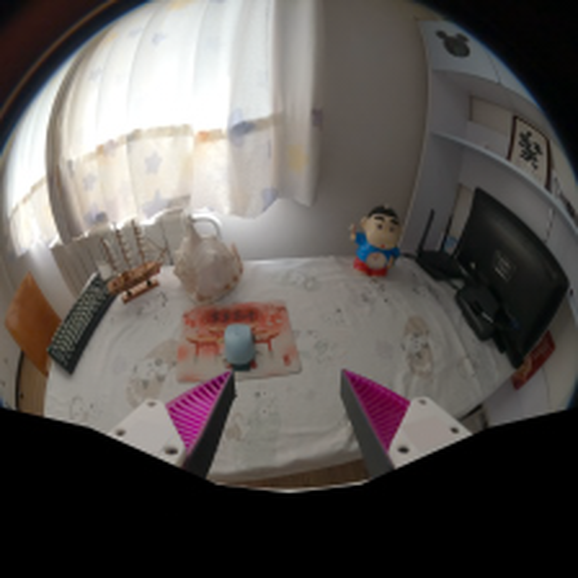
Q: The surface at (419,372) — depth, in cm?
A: 43.3 cm
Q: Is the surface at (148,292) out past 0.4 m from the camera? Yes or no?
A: yes
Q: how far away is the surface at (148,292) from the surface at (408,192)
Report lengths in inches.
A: 41.8 in
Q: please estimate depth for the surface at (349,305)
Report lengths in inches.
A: 23.0 in
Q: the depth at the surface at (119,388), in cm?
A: 33.8 cm
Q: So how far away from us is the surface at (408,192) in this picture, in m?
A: 0.826 m
